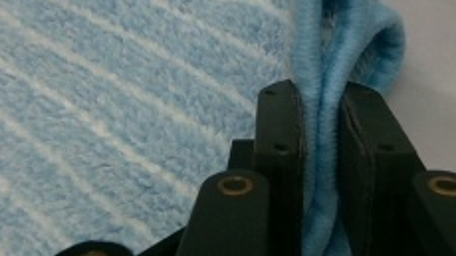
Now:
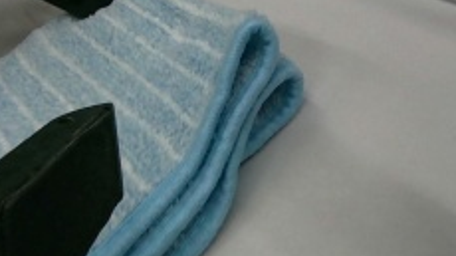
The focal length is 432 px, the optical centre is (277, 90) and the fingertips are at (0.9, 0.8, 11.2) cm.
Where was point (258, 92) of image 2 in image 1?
[351, 66]
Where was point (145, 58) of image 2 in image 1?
[177, 30]
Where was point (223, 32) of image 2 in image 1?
out of view
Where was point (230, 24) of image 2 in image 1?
out of view
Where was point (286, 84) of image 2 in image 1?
[378, 40]
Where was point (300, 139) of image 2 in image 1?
[416, 109]
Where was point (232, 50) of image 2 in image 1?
[308, 8]
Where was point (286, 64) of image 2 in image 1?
[377, 12]
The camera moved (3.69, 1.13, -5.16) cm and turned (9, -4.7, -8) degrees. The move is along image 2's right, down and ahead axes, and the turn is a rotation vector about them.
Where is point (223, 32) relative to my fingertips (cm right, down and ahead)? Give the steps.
Match in image 1: out of view, so can't triangulate
Depth ≈ 17.4 cm
Right of the camera = (x − centre x) × depth / focal length = (223 − 277) × 17.4 / 432 = -2.2 cm
Down from the camera = (y − centre y) × depth / focal length = (32 − 90) × 17.4 / 432 = -2.3 cm
From the fingertips = (right, down, depth) − fingertips = (-2.2, -2.3, 17.4) − (0.9, 0.8, 11.2) = (-3.1, -3.1, 6.2) cm
Is that point where the fingertips would close? no
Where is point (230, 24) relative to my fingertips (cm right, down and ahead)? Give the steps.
Match in image 1: out of view, so can't triangulate
Depth ≈ 17.4 cm
Right of the camera = (x − centre x) × depth / focal length = (230 − 277) × 17.4 / 432 = -1.9 cm
Down from the camera = (y − centre y) × depth / focal length = (24 − 90) × 17.4 / 432 = -2.7 cm
From the fingertips = (right, down, depth) − fingertips = (-1.9, -2.7, 17.4) − (0.9, 0.8, 11.2) = (-2.8, -3.5, 6.2) cm
Is that point where the fingertips would close? no
